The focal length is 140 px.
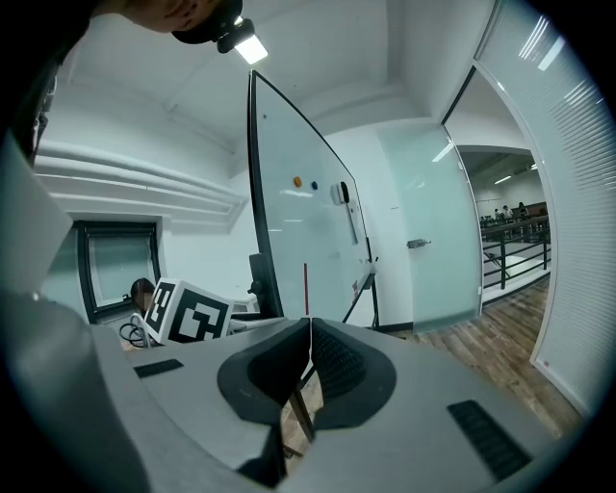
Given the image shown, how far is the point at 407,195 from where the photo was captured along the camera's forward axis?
1.314 metres

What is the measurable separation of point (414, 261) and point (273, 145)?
5.276ft

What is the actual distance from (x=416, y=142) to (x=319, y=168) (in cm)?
159.9

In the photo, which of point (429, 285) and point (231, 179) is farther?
point (231, 179)

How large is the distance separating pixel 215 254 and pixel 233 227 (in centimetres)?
51.9

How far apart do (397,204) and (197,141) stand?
9.397 feet

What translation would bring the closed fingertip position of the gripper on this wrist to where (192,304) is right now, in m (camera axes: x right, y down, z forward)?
(-0.110, 0.004, 0.009)

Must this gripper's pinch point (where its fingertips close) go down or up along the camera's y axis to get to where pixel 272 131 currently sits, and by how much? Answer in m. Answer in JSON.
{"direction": "up", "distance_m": 0.355}

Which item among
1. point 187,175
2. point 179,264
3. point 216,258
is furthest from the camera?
point 216,258

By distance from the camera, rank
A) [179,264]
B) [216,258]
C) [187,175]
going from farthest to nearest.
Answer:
1. [216,258]
2. [179,264]
3. [187,175]

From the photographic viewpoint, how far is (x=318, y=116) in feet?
5.500

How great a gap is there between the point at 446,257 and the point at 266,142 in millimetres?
1817

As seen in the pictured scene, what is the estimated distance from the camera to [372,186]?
1.443 m

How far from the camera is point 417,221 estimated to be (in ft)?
4.256

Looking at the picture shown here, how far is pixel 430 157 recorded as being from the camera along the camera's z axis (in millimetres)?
1178

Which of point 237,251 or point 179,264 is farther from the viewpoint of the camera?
point 237,251

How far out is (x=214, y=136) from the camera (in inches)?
71.26

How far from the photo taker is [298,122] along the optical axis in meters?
0.459

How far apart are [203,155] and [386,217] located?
266.2 cm

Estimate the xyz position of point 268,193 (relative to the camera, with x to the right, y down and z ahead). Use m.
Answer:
(-0.084, -0.108, 0.273)

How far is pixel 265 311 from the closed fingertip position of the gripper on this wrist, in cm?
16.2

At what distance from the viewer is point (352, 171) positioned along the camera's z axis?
4.947 ft

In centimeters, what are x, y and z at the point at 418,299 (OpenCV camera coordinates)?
(117.9, 57.4, 132.9)

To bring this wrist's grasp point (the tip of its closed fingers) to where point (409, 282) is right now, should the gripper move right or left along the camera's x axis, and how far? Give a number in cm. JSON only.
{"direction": "right", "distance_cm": 106.6}

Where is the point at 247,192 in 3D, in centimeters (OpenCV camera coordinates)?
(-95.5, -84.8, 205.1)

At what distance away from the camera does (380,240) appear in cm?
144.7

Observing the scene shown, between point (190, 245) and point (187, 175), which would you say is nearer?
point (187, 175)
